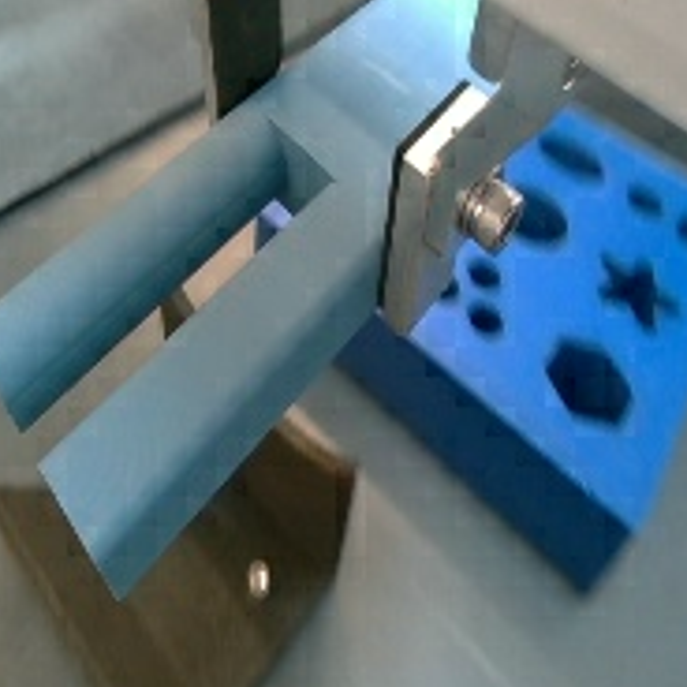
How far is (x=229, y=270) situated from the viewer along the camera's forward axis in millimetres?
378

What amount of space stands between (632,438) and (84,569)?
0.256 m

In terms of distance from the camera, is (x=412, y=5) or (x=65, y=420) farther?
(x=65, y=420)

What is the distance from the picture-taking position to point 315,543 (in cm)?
27.0

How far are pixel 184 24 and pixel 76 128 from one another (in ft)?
0.380

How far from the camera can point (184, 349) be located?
0.107 meters

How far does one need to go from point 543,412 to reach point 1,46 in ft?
1.256

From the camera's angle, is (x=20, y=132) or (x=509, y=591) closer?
(x=509, y=591)

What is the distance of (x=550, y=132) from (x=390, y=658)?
0.294 m

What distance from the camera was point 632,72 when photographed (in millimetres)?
69

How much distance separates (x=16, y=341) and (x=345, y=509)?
0.158m

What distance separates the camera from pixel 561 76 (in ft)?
0.325

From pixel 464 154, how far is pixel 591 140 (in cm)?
35.5

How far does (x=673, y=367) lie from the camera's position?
315 mm

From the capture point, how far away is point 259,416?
0.111 metres

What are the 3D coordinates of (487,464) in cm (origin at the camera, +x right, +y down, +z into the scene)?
(7.2, 4.6, 30.3)

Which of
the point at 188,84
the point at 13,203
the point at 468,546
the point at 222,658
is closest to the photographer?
the point at 222,658

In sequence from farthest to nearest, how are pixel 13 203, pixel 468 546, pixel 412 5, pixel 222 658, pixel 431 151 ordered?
pixel 13 203, pixel 468 546, pixel 222 658, pixel 412 5, pixel 431 151

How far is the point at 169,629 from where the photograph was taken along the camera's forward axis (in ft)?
0.828

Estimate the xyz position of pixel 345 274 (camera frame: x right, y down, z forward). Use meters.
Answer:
(0.000, -0.011, 0.118)

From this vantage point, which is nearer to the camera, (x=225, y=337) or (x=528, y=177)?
(x=225, y=337)

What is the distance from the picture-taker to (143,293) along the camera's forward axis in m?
0.123

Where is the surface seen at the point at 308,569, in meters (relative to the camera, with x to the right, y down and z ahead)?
(-0.017, 0.079, 0.276)
